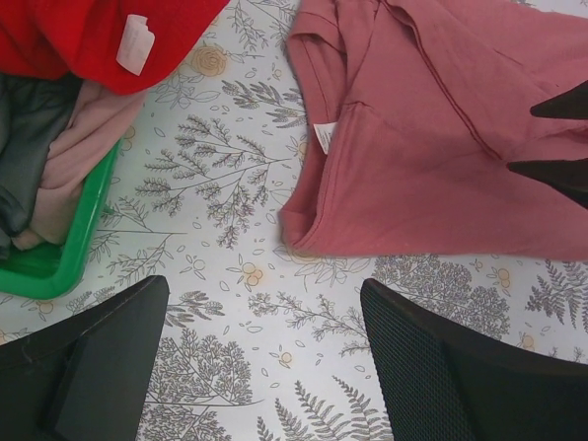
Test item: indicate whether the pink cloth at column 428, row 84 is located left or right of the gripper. Right.
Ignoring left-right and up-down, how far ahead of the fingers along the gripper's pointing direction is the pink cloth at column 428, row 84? Roughly 9.3in.
